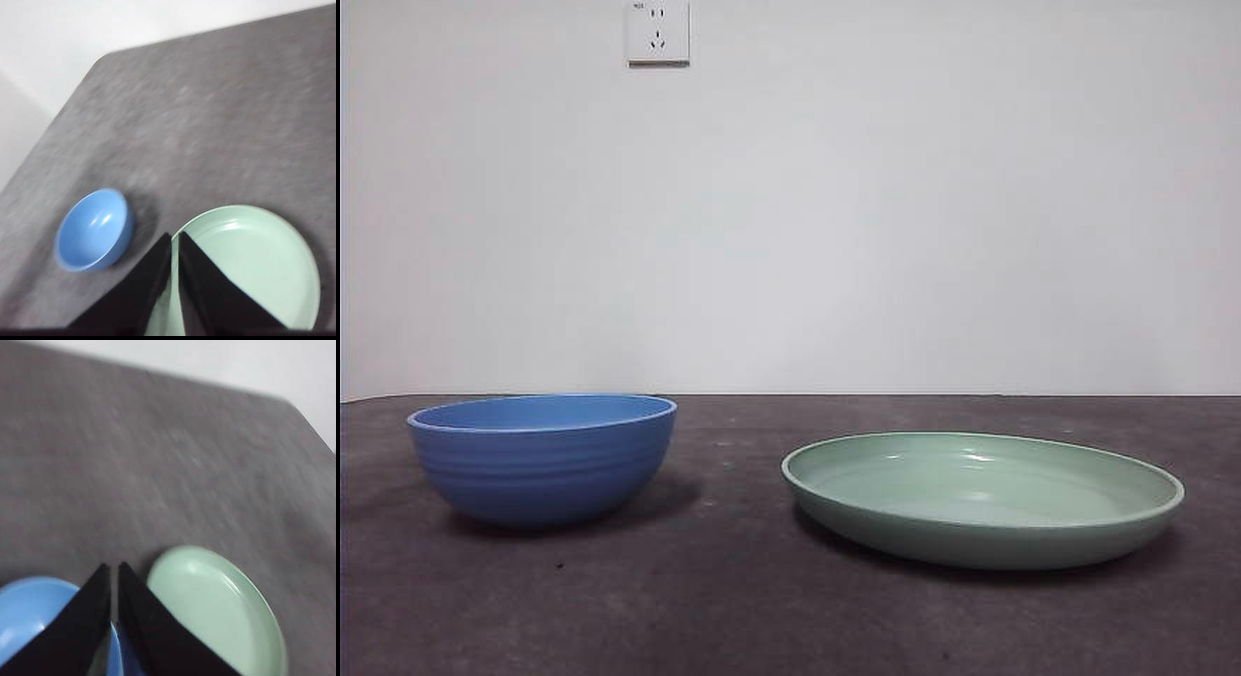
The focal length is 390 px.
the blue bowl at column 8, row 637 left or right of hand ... left
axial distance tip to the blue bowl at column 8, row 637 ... 18.3 cm
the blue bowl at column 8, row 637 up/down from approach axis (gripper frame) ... 19.0 cm down
